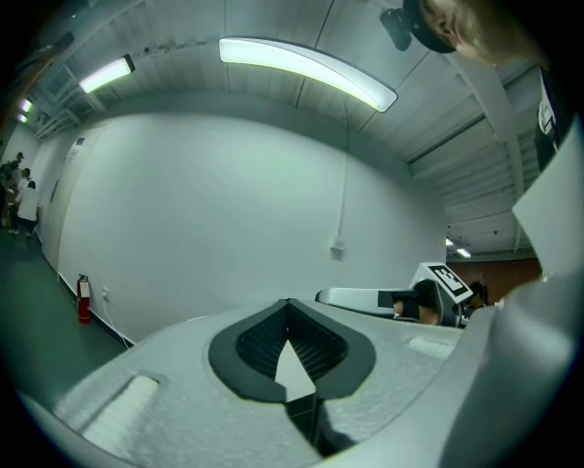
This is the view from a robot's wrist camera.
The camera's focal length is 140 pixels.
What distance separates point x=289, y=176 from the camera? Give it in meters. Around 1.027 m.
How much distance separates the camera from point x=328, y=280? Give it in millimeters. About 971 mm from the camera.
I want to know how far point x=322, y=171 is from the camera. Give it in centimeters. 109.9 cm from the camera.
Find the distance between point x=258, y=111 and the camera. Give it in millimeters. Approximately 1076 mm.
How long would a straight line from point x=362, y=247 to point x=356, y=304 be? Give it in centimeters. I get 110.7 cm.
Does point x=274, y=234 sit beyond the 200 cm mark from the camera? no
